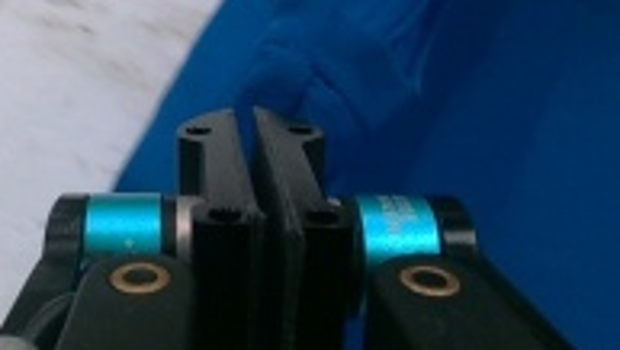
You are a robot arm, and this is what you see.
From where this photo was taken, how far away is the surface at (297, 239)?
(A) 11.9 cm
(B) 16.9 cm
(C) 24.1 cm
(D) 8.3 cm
D
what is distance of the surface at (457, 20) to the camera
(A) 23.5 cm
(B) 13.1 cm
A
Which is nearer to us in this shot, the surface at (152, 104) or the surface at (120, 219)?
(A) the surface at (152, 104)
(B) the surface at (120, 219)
B
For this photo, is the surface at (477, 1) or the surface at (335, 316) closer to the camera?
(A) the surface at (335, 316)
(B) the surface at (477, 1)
A
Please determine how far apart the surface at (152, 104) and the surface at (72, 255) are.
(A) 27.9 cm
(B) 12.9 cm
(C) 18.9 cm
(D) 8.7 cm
B
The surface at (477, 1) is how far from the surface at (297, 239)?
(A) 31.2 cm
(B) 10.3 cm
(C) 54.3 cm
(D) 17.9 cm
D
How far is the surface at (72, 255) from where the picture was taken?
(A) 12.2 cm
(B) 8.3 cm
B
